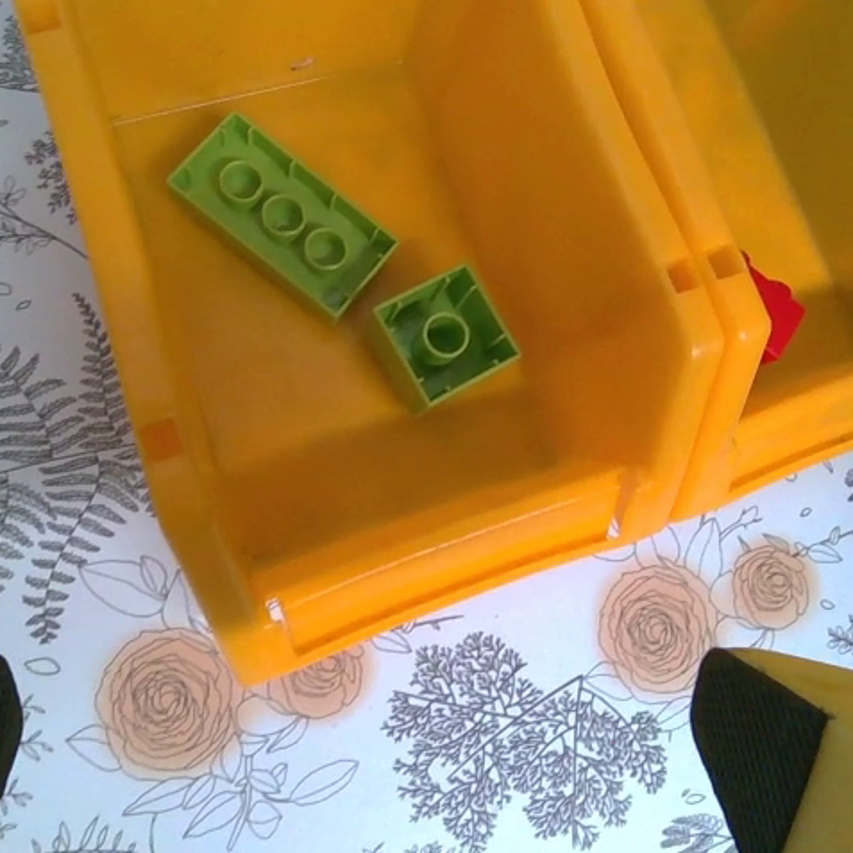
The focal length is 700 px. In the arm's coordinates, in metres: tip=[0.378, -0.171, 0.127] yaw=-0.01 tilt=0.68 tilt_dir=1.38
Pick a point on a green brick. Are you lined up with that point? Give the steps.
Green brick: at (269, 204)
Where the gripper would land if lowered vertically: (307, 640)
Error right in the image ≈ -0.010 m
Error up in the image ≈ 0.122 m
Image right, in the arm's axes = (cos(yaw), sin(yaw)) = (cos(-0.01), sin(-0.01)) = (1.000, -0.010)
Image up, in the arm's axes = (-sin(yaw), cos(yaw)) = (0.010, 1.000)
Move = error right · image right + error up · image up = -0.010 · (1.000, -0.010) + 0.122 · (0.010, 1.000) = (-0.009, 0.122) m
Target = tip + move = (0.378, -0.171) + (-0.009, 0.122) = (0.369, -0.049) m
Distance to move = √((-0.009)² + 0.122²) = 0.122 m
Lined up (within 0.02 m)? 0.122 ≥ 0.02, so no
